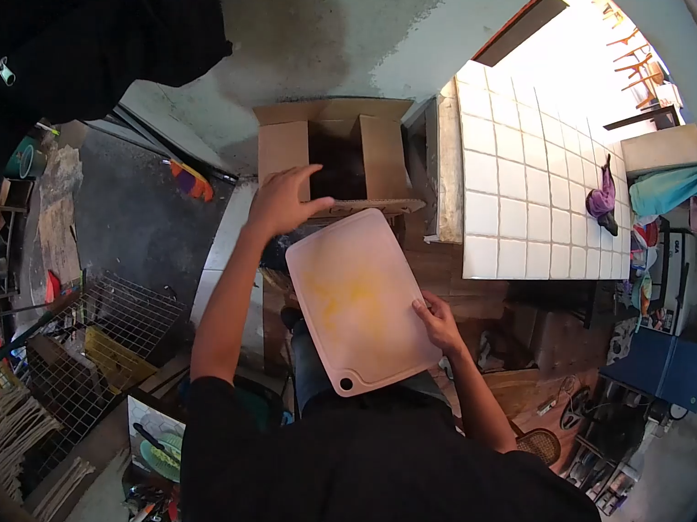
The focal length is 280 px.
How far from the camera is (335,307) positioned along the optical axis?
1.863ft

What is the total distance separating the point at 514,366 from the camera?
4.388ft

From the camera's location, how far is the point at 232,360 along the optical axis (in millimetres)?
363

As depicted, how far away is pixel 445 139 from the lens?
48.4cm

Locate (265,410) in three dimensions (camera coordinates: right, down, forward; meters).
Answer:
(-0.335, 0.605, 0.989)

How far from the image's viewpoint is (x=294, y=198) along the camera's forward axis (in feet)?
1.45

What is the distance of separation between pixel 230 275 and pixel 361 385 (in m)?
0.34

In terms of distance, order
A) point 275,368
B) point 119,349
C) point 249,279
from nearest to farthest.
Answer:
point 249,279 → point 119,349 → point 275,368

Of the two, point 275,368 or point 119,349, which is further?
point 275,368

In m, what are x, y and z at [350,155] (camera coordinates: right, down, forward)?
(0.007, -0.310, 0.786)

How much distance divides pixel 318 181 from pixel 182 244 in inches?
36.32

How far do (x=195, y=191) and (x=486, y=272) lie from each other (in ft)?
4.48

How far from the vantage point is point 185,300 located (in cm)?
128.3

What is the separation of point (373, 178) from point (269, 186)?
24.8cm

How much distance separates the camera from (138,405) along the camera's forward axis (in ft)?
1.81

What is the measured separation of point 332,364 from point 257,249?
0.29 m

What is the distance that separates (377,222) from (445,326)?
0.25 m

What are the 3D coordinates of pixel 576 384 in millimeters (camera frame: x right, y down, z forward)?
(2201, 1188, 1829)

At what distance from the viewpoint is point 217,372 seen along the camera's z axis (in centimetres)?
33.7

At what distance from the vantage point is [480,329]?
1.60m

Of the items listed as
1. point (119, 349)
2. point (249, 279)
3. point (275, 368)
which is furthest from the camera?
point (275, 368)
